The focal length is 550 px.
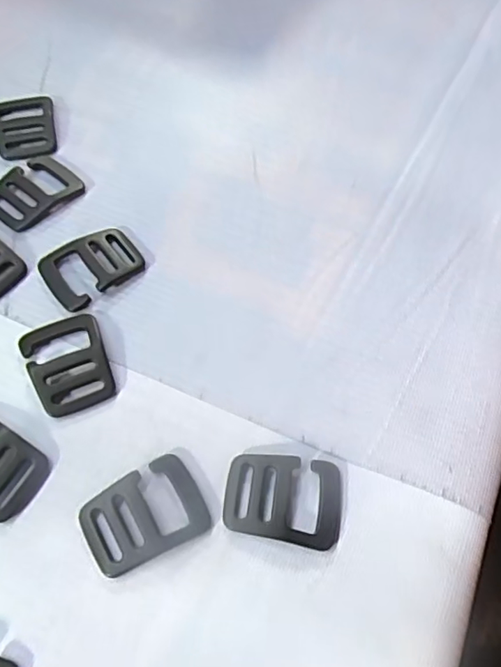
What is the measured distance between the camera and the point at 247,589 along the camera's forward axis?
194mm

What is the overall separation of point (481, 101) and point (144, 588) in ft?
1.04

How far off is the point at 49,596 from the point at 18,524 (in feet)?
0.09

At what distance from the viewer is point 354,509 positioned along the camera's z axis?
0.687 ft

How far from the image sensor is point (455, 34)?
1.164ft

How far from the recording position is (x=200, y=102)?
315mm

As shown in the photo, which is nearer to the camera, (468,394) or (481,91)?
(468,394)

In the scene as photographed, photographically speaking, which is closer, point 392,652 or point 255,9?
point 392,652

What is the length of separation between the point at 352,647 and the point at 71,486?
0.12m

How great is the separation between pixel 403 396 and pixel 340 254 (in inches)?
3.06

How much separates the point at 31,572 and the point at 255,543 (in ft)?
0.26

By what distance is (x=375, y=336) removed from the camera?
245 millimetres

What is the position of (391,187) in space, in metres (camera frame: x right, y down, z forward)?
(0.074, -0.077, 0.291)

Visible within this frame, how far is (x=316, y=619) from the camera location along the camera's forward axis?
19.0 cm

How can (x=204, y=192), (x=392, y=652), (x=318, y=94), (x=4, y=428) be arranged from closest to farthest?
(x=392, y=652) < (x=4, y=428) < (x=204, y=192) < (x=318, y=94)

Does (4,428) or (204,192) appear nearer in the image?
(4,428)

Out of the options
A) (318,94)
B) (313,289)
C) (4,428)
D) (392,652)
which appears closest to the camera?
(392,652)

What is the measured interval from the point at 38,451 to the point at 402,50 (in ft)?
1.02

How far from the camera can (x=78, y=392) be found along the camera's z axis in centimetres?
22.5

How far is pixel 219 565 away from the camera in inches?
7.76

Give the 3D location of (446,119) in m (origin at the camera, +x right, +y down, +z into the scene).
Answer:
(0.112, -0.122, 0.318)

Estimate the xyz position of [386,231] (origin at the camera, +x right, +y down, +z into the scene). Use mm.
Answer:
(68, -51, 277)

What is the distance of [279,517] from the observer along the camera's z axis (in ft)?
0.67
